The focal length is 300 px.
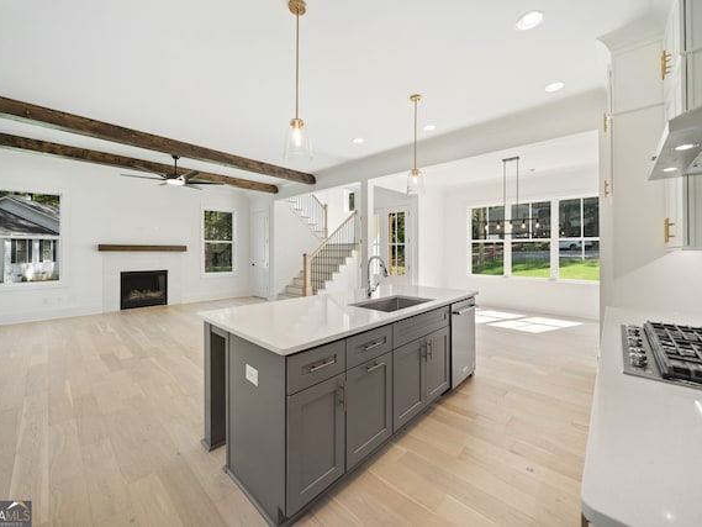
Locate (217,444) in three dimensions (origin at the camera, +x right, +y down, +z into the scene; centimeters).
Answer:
(-91, 124, 207)

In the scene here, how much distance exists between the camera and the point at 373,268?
656 centimetres

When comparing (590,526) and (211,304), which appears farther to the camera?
(211,304)

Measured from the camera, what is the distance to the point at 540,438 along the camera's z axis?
2162 mm

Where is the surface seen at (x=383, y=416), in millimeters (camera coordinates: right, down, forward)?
(204, 978, 1947)

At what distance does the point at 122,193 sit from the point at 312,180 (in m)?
4.16

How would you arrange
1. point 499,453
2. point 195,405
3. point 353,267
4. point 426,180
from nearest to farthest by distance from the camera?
point 499,453
point 195,405
point 426,180
point 353,267

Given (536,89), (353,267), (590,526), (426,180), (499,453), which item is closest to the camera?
(590,526)

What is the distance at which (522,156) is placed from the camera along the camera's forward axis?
15.7 feet

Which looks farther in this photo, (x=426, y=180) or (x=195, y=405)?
(x=426, y=180)

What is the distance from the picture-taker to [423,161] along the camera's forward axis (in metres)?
4.77

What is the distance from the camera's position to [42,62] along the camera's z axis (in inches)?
105

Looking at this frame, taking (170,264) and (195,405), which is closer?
(195,405)

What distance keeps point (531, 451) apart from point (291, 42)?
11.5 feet

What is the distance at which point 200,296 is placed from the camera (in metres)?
7.79

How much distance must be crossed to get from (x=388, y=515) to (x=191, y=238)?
768 centimetres

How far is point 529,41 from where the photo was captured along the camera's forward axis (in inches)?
97.3

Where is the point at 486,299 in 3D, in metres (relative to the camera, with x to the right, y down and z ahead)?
(3.13, 0.83, 7.07)

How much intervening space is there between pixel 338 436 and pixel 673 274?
2.55 m

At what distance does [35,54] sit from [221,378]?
3180 millimetres

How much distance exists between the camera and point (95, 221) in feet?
20.7

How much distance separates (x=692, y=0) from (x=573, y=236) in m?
5.20

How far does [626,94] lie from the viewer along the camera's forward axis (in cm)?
233
